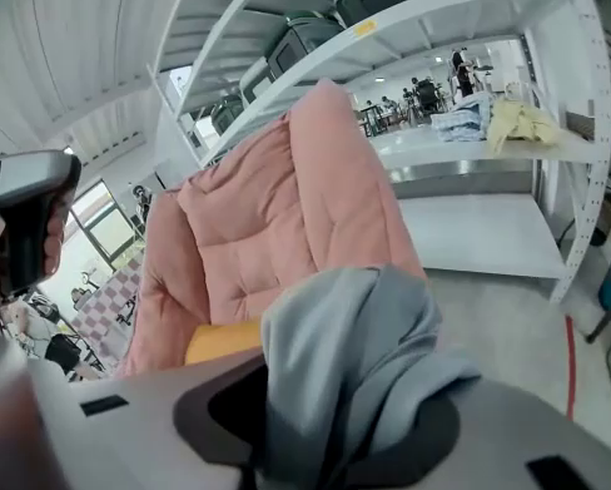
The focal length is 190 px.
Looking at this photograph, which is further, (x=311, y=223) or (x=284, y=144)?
(x=284, y=144)

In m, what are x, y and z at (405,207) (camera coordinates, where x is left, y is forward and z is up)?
(-0.670, 1.178, 0.262)

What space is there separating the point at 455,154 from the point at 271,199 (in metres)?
0.52

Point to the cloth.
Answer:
(343, 366)

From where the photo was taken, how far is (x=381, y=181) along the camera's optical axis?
0.684 feet

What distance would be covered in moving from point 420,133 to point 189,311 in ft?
3.58

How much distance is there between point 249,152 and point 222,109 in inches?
37.13

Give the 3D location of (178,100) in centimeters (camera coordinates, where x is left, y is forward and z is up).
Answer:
(84.9, 97.1, 95.9)

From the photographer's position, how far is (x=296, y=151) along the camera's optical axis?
1.156 ft

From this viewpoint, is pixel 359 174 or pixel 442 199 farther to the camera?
pixel 442 199

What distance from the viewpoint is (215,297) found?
0.48 metres

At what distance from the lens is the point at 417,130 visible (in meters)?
0.77

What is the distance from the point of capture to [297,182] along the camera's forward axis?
14.61 inches

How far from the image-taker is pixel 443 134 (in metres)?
0.43

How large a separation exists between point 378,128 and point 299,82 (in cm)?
524.1

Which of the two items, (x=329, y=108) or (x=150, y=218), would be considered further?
(x=150, y=218)

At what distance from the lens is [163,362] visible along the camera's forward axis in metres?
0.36

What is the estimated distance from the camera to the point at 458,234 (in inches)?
29.84
